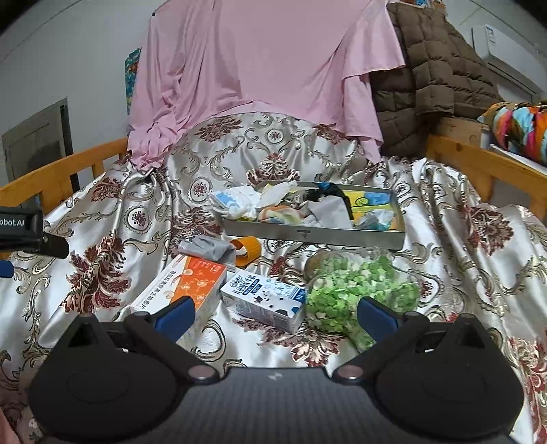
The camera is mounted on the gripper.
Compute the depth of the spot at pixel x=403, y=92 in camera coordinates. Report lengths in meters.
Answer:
0.711 m
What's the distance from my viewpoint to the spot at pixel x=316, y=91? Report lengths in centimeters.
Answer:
100.2 cm
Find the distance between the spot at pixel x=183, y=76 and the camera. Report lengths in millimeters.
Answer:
963 mm
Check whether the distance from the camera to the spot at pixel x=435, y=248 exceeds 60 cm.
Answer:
nope
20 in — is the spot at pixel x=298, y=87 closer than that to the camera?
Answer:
nope
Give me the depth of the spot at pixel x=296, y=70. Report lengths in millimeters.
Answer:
971 mm
